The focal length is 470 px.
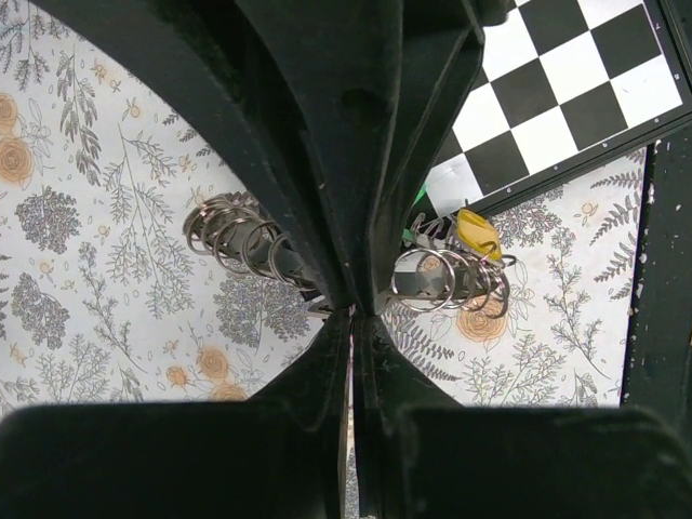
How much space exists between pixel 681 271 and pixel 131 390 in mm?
482

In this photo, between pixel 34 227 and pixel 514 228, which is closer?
pixel 514 228

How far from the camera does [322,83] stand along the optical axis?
6.9 centimetres

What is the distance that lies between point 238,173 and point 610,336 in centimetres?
35.6

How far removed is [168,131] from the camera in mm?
388

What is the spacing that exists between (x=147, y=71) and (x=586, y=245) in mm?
347

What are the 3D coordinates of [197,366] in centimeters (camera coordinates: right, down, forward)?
(-13.5, 9.7, 42.6)

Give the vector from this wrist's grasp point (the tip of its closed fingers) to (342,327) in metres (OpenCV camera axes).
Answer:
(-0.005, -0.003, -0.026)

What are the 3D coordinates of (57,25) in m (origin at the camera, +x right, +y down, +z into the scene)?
(-0.235, -0.191, 0.388)

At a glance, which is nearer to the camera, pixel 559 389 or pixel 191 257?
pixel 559 389

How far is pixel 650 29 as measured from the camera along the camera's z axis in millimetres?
296

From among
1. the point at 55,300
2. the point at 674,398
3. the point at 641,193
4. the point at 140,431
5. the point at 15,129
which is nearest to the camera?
the point at 140,431

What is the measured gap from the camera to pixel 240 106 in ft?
0.260

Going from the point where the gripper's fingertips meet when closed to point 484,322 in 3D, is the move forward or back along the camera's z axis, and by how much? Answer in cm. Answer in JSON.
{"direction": "forward", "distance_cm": 22.4}

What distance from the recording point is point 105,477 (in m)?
0.031

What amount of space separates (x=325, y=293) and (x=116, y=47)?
0.249 feet

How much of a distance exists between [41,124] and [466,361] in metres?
0.413

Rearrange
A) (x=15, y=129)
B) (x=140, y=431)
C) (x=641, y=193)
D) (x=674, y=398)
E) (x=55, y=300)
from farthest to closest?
(x=55, y=300) > (x=15, y=129) > (x=674, y=398) > (x=641, y=193) > (x=140, y=431)

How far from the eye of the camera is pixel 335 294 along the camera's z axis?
0.126 meters

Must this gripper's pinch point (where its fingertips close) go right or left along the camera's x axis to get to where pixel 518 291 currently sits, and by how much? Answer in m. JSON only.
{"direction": "right", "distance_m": 0.133}

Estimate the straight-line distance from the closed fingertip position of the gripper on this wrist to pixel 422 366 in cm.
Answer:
25.7

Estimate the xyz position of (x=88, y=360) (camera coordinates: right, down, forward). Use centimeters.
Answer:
(-24.3, 9.6, 44.5)

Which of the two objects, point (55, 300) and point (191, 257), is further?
point (55, 300)

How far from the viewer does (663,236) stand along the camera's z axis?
336 mm

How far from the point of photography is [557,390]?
37.3 cm

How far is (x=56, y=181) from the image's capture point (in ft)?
1.360

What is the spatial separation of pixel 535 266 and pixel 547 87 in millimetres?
132
